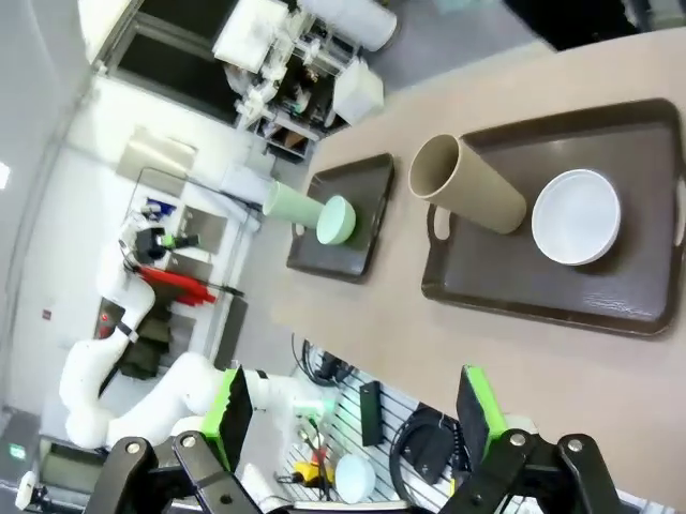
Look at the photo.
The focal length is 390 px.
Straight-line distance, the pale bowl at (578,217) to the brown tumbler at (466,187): 0.154 m.
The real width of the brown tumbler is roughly 0.076 m.
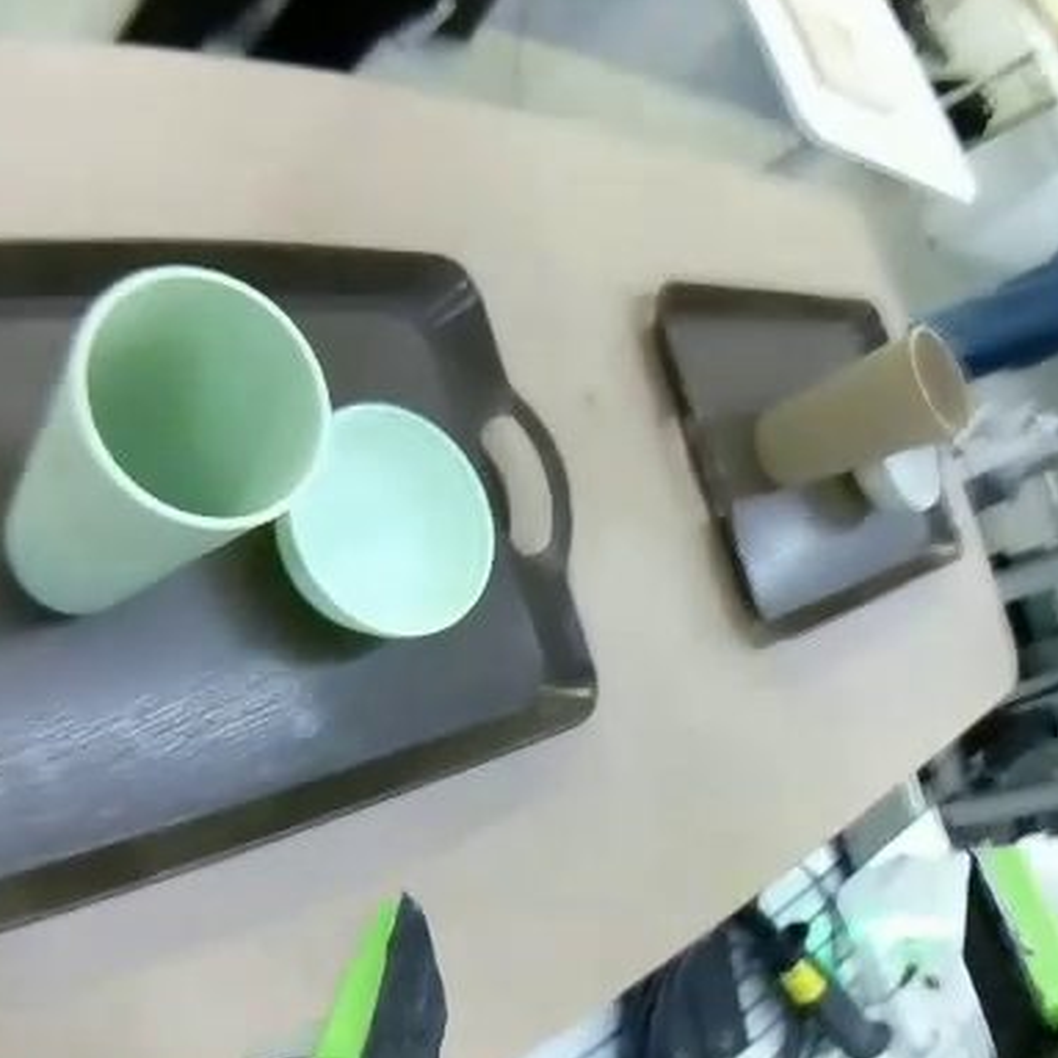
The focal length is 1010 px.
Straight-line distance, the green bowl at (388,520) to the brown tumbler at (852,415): 0.389 m.
